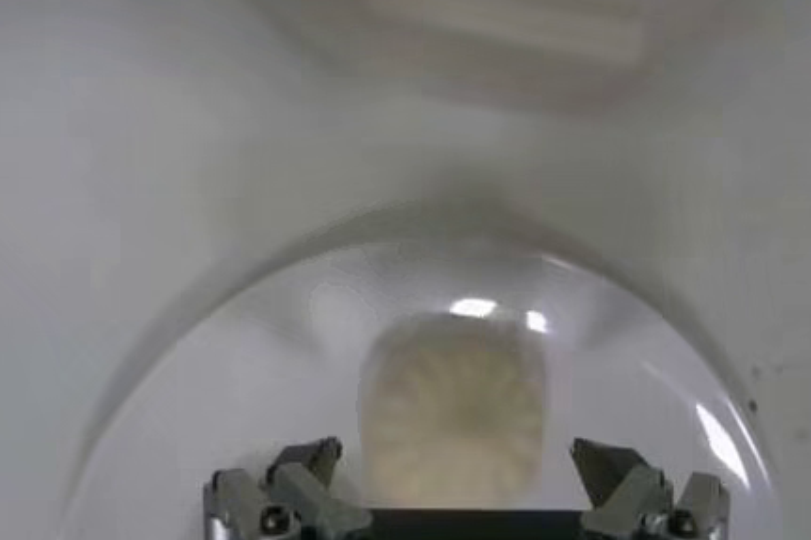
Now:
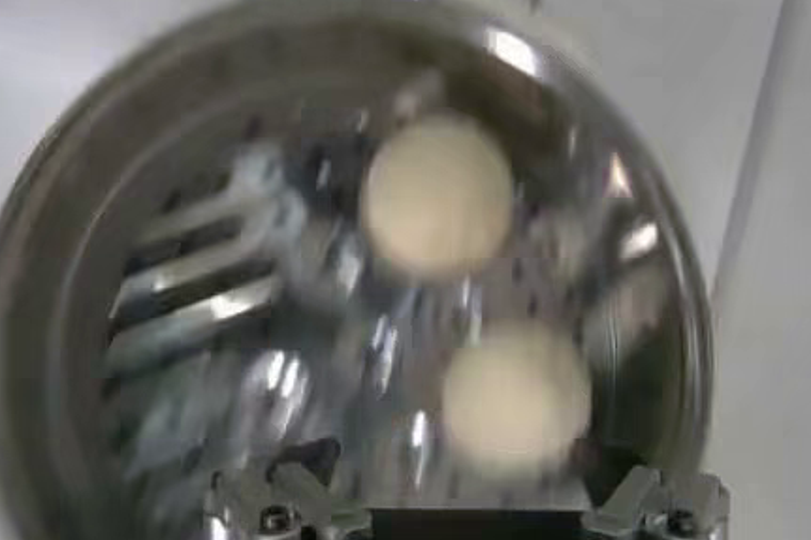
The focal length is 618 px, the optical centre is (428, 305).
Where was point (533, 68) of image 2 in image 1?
out of view
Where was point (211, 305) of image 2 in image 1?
out of view
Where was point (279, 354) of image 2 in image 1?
out of view
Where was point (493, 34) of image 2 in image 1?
out of view
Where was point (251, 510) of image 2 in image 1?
on the gripper
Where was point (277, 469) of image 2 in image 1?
on the gripper
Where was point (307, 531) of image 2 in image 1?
on the gripper
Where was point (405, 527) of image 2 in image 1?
on the gripper
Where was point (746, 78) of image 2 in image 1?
out of view
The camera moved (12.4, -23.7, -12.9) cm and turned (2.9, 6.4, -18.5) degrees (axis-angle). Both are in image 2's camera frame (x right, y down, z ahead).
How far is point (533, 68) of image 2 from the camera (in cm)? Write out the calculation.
In image 1: out of view, so can't triangulate
Estimated depth: about 27.1 cm
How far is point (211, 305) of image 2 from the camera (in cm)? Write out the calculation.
In image 1: out of view, so can't triangulate
Estimated depth: about 29.0 cm
